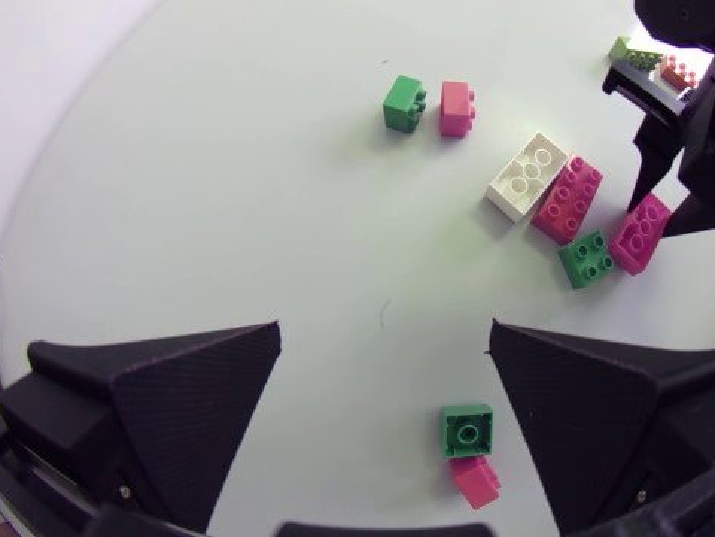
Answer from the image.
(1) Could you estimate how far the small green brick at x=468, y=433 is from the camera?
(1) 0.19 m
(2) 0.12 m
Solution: 1
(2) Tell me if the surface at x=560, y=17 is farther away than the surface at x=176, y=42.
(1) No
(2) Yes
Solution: 1
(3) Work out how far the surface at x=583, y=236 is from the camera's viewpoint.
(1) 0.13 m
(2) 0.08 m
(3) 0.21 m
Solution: 3
